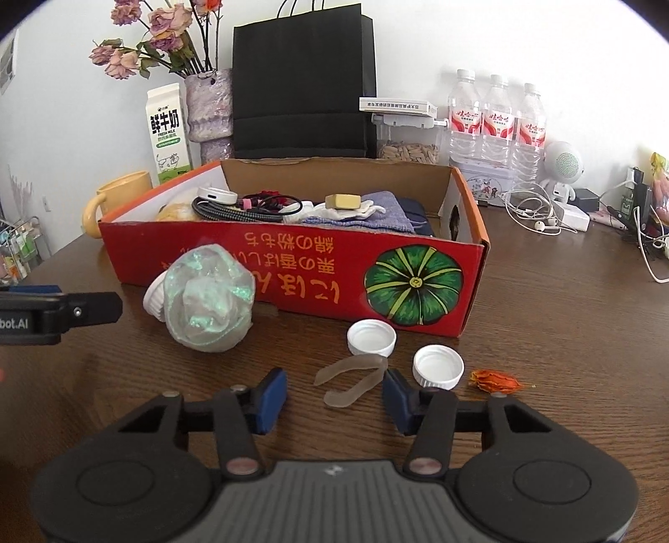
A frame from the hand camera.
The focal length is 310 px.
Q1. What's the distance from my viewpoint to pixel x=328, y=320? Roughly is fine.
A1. Approximately 9 inches.

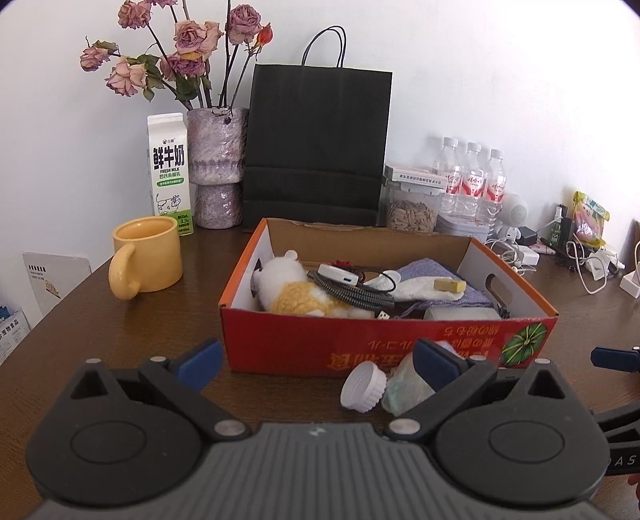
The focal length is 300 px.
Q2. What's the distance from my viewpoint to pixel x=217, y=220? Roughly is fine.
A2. Approximately 22 inches.

